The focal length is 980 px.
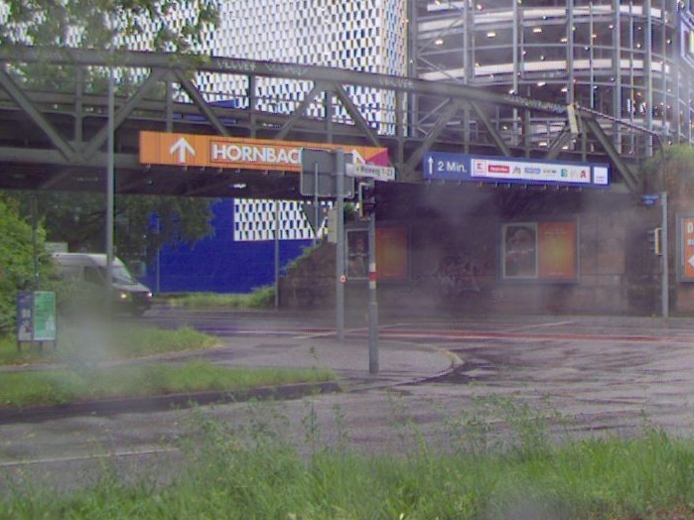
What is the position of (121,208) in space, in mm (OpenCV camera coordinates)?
(-14108, -3127, 64087)

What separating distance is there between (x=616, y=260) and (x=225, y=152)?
706 inches

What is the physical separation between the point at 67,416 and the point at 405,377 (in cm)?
504

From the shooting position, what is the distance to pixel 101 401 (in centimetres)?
1217

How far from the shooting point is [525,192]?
44903mm

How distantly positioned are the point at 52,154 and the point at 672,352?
21.3m

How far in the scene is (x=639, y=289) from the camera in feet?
134

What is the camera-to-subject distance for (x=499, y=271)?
144 ft

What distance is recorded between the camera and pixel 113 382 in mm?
12425

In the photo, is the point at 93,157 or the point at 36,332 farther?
the point at 93,157

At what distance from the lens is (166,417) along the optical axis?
41.8 ft

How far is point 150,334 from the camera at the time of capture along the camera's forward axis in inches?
814

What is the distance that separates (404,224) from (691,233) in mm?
13546

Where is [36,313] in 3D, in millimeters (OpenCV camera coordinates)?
(-5581, 920, 18508)

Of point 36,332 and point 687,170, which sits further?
point 687,170

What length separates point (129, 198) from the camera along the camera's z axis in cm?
6003

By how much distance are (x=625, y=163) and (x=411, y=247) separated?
11.0 metres

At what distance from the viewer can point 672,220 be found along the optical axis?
40015 millimetres

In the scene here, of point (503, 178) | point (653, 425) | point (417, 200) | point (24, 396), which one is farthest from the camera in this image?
point (417, 200)

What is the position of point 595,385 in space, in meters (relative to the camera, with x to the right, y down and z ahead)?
(3.32, 1.61, 12.75)

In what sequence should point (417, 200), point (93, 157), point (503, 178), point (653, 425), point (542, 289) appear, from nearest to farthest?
point (653, 425) → point (93, 157) → point (503, 178) → point (542, 289) → point (417, 200)

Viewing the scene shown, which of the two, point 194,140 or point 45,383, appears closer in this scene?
point 45,383

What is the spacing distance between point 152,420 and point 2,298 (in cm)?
1157
